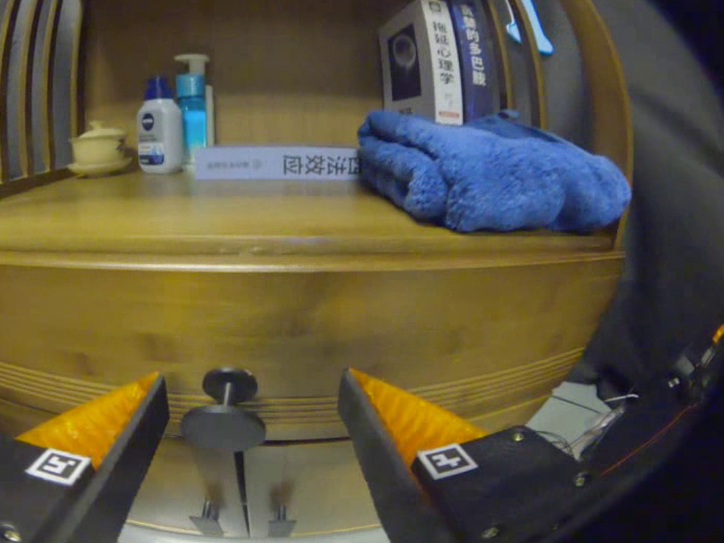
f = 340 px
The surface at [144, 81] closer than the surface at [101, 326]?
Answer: nope
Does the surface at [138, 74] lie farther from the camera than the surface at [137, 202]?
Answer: yep
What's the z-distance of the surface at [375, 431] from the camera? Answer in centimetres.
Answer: Around 10.1 cm.
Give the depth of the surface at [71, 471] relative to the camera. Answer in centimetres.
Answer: Its depth is about 4.5 cm.
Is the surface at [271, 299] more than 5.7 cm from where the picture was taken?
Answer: yep
